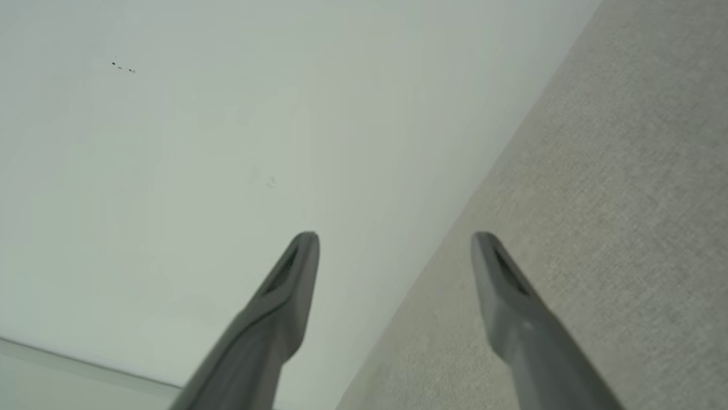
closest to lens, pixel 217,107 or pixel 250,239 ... pixel 217,107
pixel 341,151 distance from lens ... 62.5 cm
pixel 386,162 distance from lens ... 62.6 cm
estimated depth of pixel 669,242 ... 17.6 cm
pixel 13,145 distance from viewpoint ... 68.0 cm
